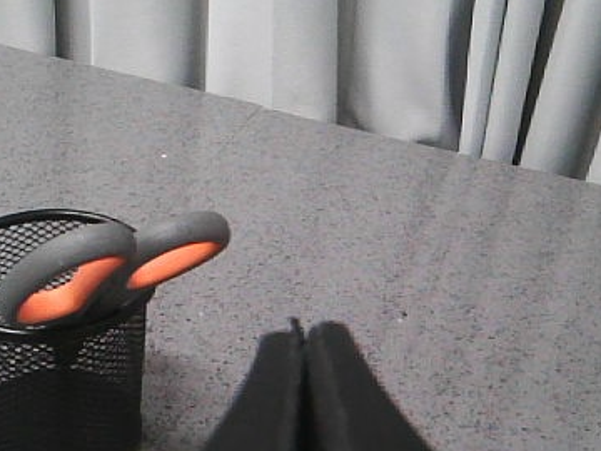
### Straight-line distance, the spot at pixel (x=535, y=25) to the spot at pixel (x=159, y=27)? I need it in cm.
34.1 centimeters

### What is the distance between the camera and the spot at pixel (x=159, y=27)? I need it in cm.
75.9 centimeters

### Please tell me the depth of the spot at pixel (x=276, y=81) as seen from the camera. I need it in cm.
74.2 centimeters

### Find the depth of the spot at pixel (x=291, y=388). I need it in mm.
94 millimeters

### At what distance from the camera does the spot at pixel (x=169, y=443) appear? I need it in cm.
40.3 centimeters

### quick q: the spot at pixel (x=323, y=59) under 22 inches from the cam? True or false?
False

